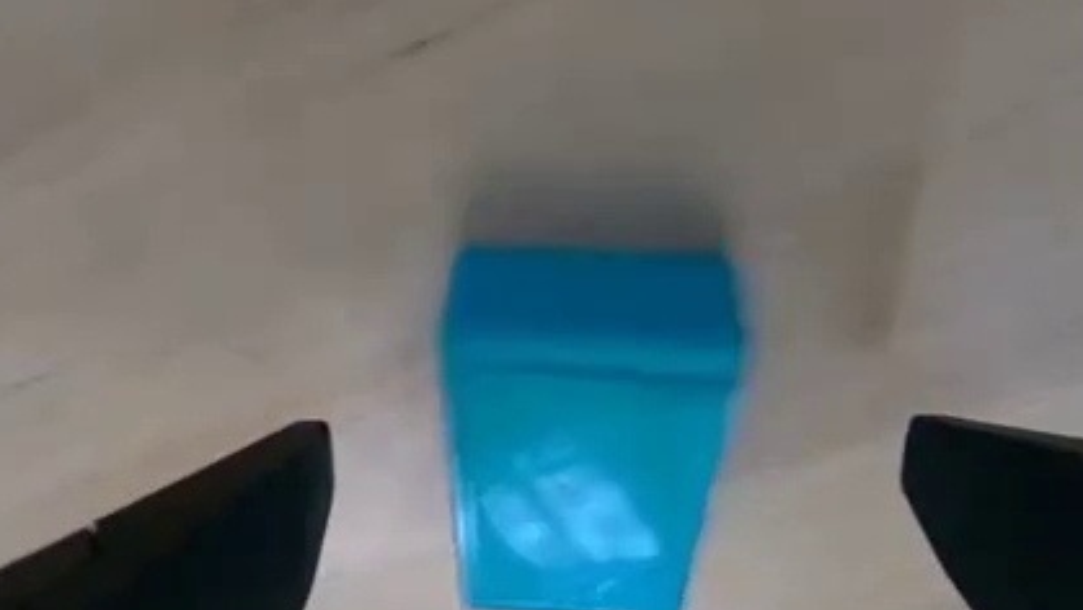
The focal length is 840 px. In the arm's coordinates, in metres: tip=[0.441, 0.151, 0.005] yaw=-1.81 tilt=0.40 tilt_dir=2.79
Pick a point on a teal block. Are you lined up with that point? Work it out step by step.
Teal block: pixel (588, 427)
Spot straight below the gripper: (631, 458)
Gap right in the image ≈ -0.006 m
Gap up in the image ≈ 0.015 m
Image right, in the arm's axes = (cos(yaw), sin(yaw)) = (cos(-1.81), sin(-1.81)) = (-0.237, -0.972)
Image up, in the arm's axes = (-sin(yaw), cos(yaw)) = (0.972, -0.237)
Move = gap right × image right + gap up × image up = -0.006 × (-0.237, -0.972) + 0.015 × (0.972, -0.237) = (0.016, 0.002) m
Goal = tip + move = (0.441, 0.151) + (0.016, 0.002) = (0.457, 0.153) m
Length of the move = √(0.016² + 0.002²) = 0.016 m
Lined up (within 0.02 m)? 0.016 < 0.02, so yes
